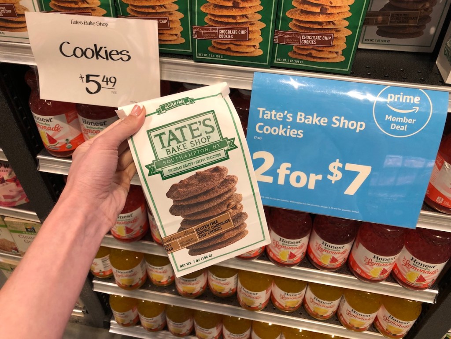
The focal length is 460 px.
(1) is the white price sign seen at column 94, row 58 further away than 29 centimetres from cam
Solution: Yes
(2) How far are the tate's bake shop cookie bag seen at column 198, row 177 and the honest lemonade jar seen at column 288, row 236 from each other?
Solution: 24.5 centimetres
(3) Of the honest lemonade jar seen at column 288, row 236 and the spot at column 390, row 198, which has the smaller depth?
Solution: The spot at column 390, row 198
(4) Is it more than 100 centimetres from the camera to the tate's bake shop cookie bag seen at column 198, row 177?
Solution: No
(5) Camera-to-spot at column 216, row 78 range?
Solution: 61.8 centimetres
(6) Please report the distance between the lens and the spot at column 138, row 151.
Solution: 58.1 centimetres
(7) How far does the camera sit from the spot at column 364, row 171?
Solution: 61.4 centimetres
